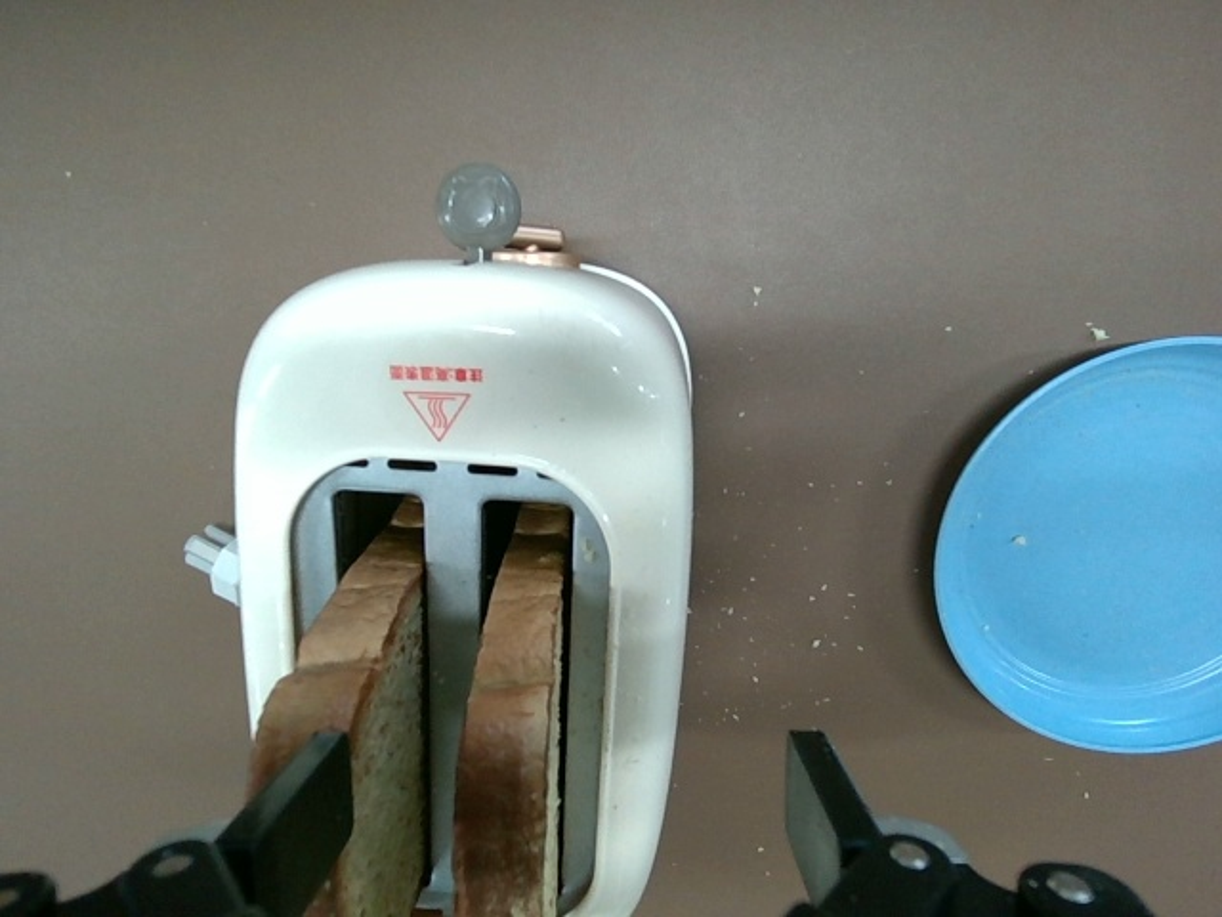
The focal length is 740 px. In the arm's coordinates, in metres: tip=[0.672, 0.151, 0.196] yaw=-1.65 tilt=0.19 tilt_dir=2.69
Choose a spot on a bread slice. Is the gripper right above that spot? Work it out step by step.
Bread slice: at (506, 782)
Going straight down, the gripper lands at: (570, 747)
Gap right in the picture ≈ -0.010 m
Gap up in the picture ≈ 0.004 m
Picture right, in the arm's axes = (cos(yaw), sin(yaw)) = (cos(-1.65), sin(-1.65)) = (-0.079, -0.997)
Picture up, in the arm's axes = (-sin(yaw), cos(yaw)) = (0.997, -0.079)
Move = gap right × picture right + gap up × picture up = -0.010 × (-0.079, -0.997) + 0.004 × (0.997, -0.079) = (0.005, 0.010) m
Goal = tip + move = (0.672, 0.151) + (0.005, 0.010) = (0.677, 0.161) m
Distance to move = √(0.005² + 0.010²) = 0.011 m
Lined up (within 0.02 m)? 0.011 < 0.02, so yes
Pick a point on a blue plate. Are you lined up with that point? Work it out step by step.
Blue plate: at (1079, 539)
Going straight down, the gripper lands at: (570, 747)
Gap right in the picture ≈ 0.216 m
Gap up in the picture ≈ -0.024 m, ignoring height (the point only appears above the landing spot because of the viewpoint)
Picture right, in the arm's axes = (cos(yaw), sin(yaw)) = (cos(-1.65), sin(-1.65)) = (-0.079, -0.997)
Picture up, in the arm's axes = (-sin(yaw), cos(yaw)) = (0.997, -0.079)
Move = gap right × picture right + gap up × picture up = 0.216 × (-0.079, -0.997) + (-0.024) × (0.997, -0.079) = (-0.041, -0.213) m
Goal = tip + move = (0.672, 0.151) + (-0.041, -0.213) = (0.631, -0.062) m
Distance to move = √((-0.041)² + (-0.213)²) = 0.217 m
Lined up (within 0.02 m)? 0.217 ≥ 0.02, so no
